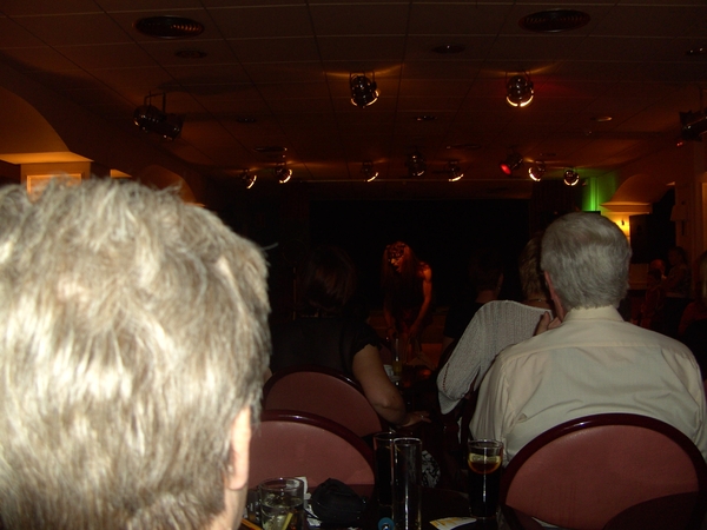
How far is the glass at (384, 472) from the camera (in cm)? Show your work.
Edges: (387, 432), (382, 513)
Physical size ≈ 15.5 cm
Apparent size = sqrt((387 - 382)^2 + (513 - 432)^2) = 81 px
Focal length ≈ 760 px
Depth = focal length * physical size / apparent size = 760 * 15.5 / 81 = 145.4 cm
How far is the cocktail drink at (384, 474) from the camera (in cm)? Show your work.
Edges: (386, 431), (380, 516)
Physical size ≈ 16.1 cm
Apparent size = sqrt((386 - 380)^2 + (516 - 431)^2) = 85 px
Depth = focal length * physical size / apparent size = 760 * 16.1 / 85 = 144.0 cm
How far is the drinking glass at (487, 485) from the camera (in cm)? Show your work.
Edges: (485, 440), (485, 519)
Physical size ≈ 14.4 cm
Apparent size = 519 - 440 = 79 px
Depth = focal length * physical size / apparent size = 760 * 14.4 / 79 = 138.5 cm
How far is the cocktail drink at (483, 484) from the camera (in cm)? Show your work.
Edges: (485, 440), (482, 519)
Physical size ≈ 14.5 cm
Apparent size = sqrt((485 - 482)^2 + (519 - 440)^2) = 79 px
Depth = focal length * physical size / apparent size = 760 * 14.5 / 79 = 139.5 cm
